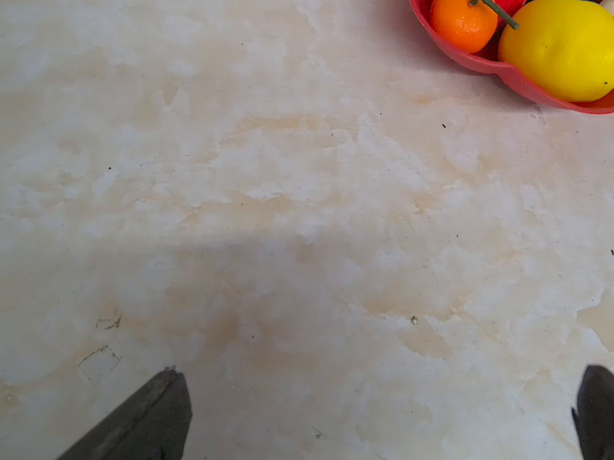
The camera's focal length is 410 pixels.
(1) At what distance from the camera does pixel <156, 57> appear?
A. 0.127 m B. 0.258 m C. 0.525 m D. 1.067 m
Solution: B. 0.258 m
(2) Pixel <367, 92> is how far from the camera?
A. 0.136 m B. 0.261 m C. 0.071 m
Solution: B. 0.261 m
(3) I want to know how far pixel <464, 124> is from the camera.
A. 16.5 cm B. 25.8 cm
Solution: B. 25.8 cm
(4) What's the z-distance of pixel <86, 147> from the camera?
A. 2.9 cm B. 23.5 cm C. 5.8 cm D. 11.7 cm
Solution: B. 23.5 cm
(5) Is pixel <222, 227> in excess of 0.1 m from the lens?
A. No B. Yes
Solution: B. Yes
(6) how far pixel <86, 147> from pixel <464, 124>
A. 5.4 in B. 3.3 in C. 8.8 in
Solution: C. 8.8 in
